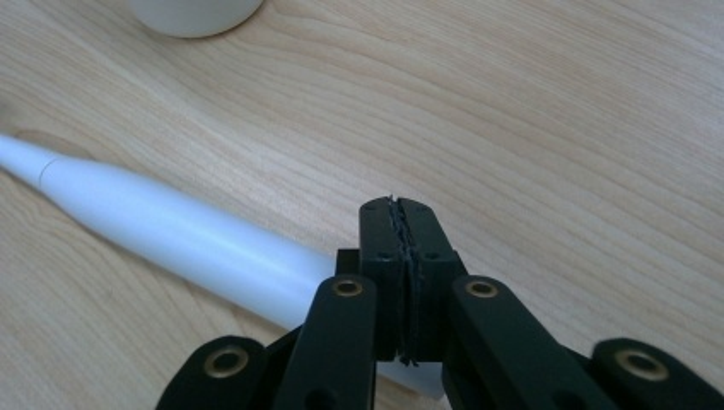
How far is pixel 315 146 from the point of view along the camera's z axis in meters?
0.151

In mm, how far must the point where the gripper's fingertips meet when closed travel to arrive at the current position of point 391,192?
31

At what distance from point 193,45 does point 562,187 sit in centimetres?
17.5

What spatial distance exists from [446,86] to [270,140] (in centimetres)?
7.9

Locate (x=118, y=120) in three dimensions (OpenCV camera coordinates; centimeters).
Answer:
(-10.5, -3.6, 15.9)

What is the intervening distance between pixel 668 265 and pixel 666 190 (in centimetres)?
3.0

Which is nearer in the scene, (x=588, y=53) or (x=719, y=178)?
(x=719, y=178)

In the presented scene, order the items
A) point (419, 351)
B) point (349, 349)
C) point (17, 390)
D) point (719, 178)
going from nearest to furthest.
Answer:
point (349, 349) → point (419, 351) → point (17, 390) → point (719, 178)

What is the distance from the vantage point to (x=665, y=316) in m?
0.120

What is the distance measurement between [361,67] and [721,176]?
0.490 ft

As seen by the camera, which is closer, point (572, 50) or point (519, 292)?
point (519, 292)

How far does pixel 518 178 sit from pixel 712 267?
70mm

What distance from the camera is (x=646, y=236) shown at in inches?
5.19

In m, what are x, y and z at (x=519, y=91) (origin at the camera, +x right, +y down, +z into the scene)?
(0.069, -0.049, 0.160)

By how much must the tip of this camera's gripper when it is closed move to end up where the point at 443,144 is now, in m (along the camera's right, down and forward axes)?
(0.024, -0.031, 0.037)

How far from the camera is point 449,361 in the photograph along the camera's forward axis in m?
0.072

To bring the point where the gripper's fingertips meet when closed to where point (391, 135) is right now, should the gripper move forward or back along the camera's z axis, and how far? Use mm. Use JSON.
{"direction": "forward", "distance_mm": 40}

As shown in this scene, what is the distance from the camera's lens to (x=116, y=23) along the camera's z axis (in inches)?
7.24

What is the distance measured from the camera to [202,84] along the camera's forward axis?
6.53 inches

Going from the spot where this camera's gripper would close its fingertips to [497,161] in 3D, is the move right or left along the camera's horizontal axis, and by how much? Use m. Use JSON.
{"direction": "right", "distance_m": 0.045}

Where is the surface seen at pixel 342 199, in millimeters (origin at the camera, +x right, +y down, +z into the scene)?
(-7, -2, 141)

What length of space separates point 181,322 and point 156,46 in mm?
132

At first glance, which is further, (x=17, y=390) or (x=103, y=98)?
(x=103, y=98)

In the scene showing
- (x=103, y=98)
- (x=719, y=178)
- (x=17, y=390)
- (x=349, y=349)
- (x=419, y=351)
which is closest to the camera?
(x=349, y=349)

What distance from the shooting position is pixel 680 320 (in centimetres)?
12.0

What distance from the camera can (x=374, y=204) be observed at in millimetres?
103

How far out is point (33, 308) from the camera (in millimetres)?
127
